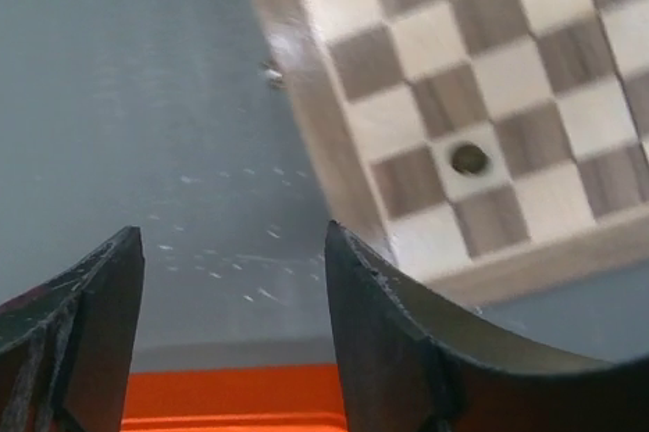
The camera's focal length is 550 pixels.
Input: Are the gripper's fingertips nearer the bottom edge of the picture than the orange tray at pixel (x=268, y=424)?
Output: no
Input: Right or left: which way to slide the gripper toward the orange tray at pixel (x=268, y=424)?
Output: right
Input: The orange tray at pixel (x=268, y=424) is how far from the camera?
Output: 25.9 centimeters
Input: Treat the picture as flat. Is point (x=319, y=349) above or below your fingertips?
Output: below
